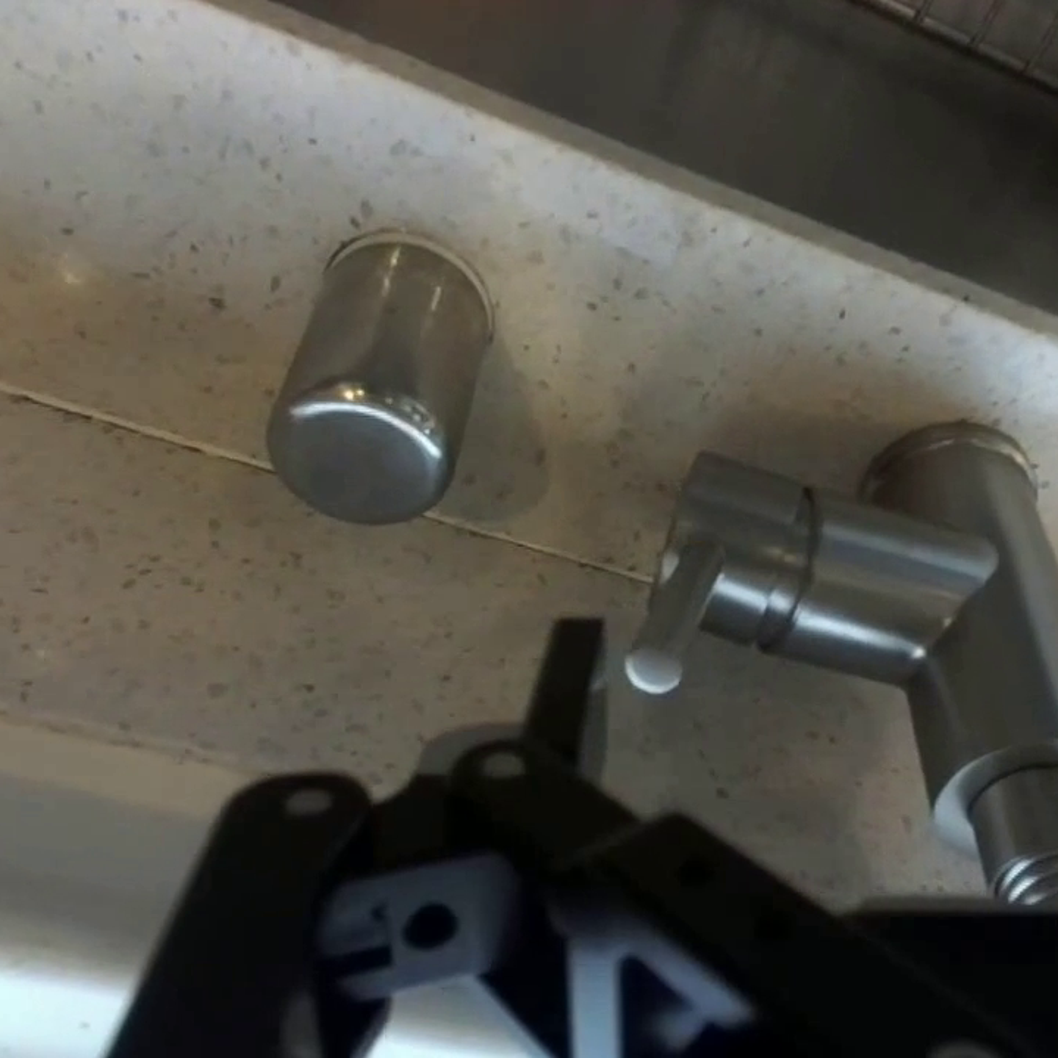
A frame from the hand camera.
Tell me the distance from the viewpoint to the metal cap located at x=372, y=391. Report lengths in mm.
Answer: 237mm.
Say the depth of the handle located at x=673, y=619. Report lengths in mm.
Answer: 220mm.
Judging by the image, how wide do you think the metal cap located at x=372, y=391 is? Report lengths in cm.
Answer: 4.1cm.
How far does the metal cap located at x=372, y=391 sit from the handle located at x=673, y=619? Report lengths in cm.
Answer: 8.4cm.
